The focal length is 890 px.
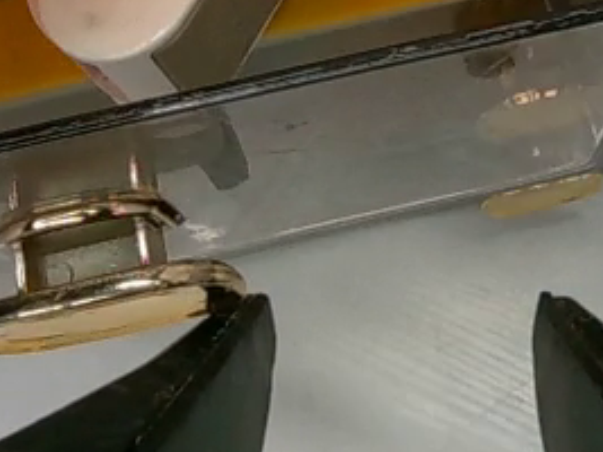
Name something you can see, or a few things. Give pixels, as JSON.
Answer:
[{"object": "clear-fronted yellow drawer", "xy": [362, 136]}]

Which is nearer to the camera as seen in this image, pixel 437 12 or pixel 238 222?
pixel 238 222

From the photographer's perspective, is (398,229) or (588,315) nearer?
(588,315)

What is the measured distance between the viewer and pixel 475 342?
30.8 centimetres

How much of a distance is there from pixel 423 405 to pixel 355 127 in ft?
0.70

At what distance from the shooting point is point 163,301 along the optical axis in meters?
0.12

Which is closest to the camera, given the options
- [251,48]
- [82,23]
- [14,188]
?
[14,188]

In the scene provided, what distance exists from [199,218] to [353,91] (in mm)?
37

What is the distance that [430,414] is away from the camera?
0.31 meters

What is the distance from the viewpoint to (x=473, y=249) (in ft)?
1.03

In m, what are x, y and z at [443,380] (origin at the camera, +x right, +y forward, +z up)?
(0.050, 0.307, -0.053)

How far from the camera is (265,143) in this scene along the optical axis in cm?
10.9

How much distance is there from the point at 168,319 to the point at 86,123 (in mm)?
33

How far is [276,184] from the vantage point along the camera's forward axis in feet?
0.40

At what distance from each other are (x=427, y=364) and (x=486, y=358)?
0.02 m

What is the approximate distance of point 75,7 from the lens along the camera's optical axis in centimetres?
13.2

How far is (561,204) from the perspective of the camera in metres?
0.31

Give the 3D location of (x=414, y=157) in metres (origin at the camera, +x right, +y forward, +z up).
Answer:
(0.016, 0.121, 0.009)
